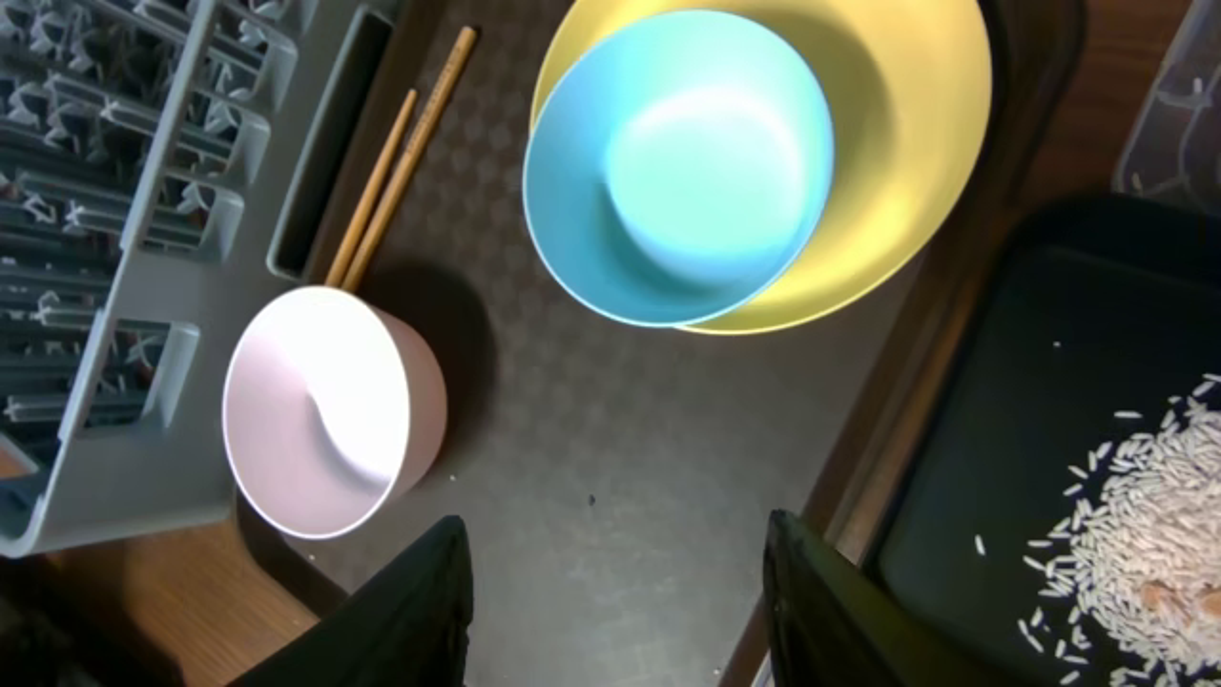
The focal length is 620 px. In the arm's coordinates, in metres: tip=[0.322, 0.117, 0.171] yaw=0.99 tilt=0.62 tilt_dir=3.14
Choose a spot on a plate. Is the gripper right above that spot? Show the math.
Plate: at (897, 54)
Going straight down, the gripper lands at: (760, 456)
Error right in the picture: about 0.056 m
Error up in the picture: about 0.160 m
Picture right, in the arm's axes = (cos(yaw), sin(yaw)) = (cos(0.99), sin(0.99)) = (0.549, 0.836)
Picture up, in the arm's axes = (-sin(yaw), cos(yaw)) = (-0.836, 0.549)
Move = error right * picture right + error up * picture up = 0.056 * (0.549, 0.836) + 0.160 * (-0.836, 0.549) = (-0.103, 0.135) m
Target = tip + move = (0.322, 0.117) + (-0.103, 0.135) = (0.219, 0.252) m
Distance to move = sqrt((-0.103)^2 + 0.135^2) = 0.170 m
Lined up (within 0.02 m)? 0.170 >= 0.02, so no
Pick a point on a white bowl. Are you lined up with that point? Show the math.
White bowl: at (332, 416)
Going straight down, the gripper lands at: (760, 456)
Error right in the picture: about -0.234 m
Error up in the picture: about 0.012 m
Picture right, in the arm's axes = (cos(yaw), sin(yaw)) = (cos(0.99), sin(0.99)) = (0.549, 0.836)
Picture up, in the arm's axes = (-sin(yaw), cos(yaw)) = (-0.836, 0.549)
Move = error right * picture right + error up * picture up = -0.234 * (0.549, 0.836) + 0.012 * (-0.836, 0.549) = (-0.138, -0.189) m
Target = tip + move = (0.322, 0.117) + (-0.138, -0.189) = (0.184, -0.072) m
Distance to move = sqrt((-0.138)^2 + (-0.189)^2) = 0.234 m
Lined up (within 0.02 m)? 0.234 >= 0.02, so no
